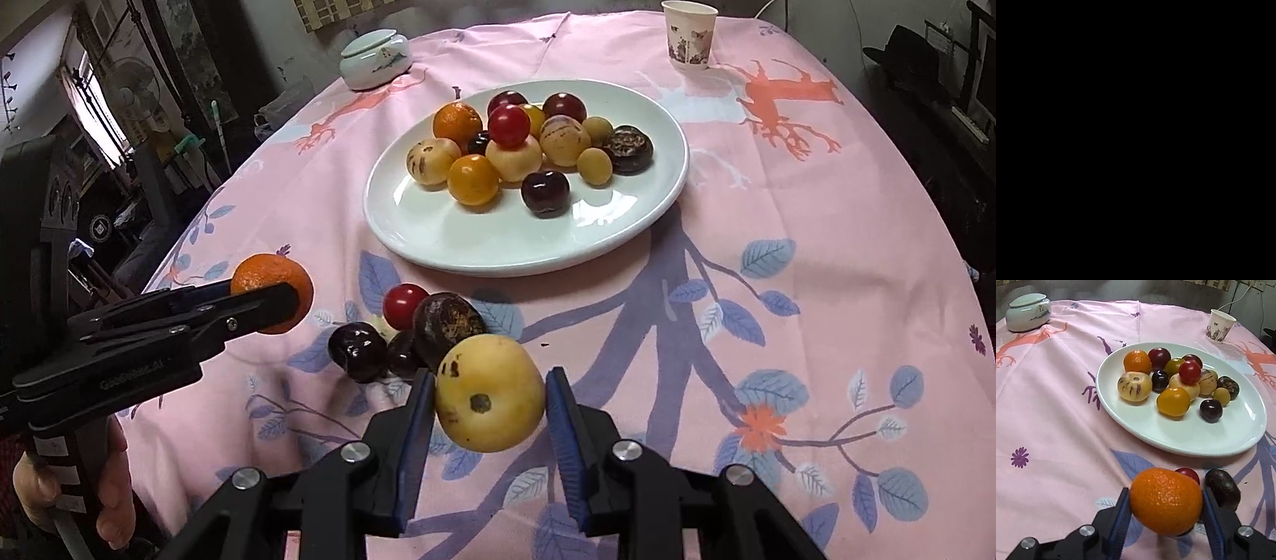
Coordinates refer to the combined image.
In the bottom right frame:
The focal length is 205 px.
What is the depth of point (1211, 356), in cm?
36.5
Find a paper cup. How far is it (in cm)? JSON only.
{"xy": [1219, 325], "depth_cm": 45.3}
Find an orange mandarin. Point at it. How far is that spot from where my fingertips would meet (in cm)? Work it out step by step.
Where the fingertips would meet: pixel (1165, 493), depth ≈ 13.1 cm
Orange mandarin: pixel (1165, 505), depth ≈ 9.9 cm
Forward = object depth - fingertip depth = 9.9 - 13.1 = -3.2 cm
Right of the fingertips ≈ 0.0 cm
Down from the fingertips ≈ -0.2 cm
Distance = √(forward² + right² + down²) = √((-3.2)² + 0.0² + (-0.2)²) = 3.2 cm
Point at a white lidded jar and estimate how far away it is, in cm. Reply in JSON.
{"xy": [1028, 312], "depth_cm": 34.9}
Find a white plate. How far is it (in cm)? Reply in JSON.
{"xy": [1225, 438], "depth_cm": 26.7}
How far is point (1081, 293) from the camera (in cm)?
84.9
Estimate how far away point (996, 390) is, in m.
0.239
